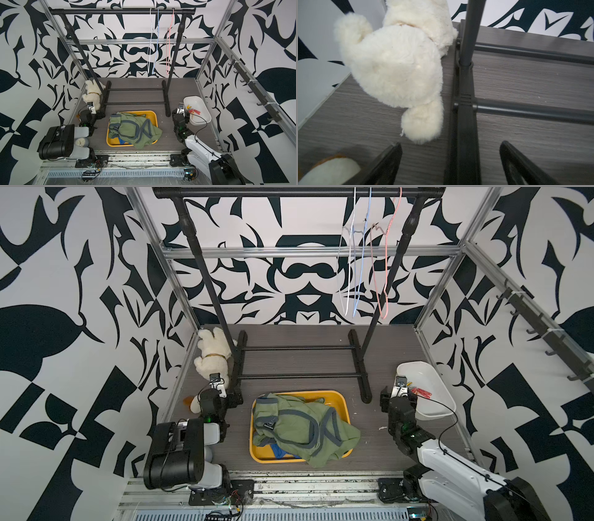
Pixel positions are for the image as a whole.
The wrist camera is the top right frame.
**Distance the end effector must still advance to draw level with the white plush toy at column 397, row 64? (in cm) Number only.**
4.6

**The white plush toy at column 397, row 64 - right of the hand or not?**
no

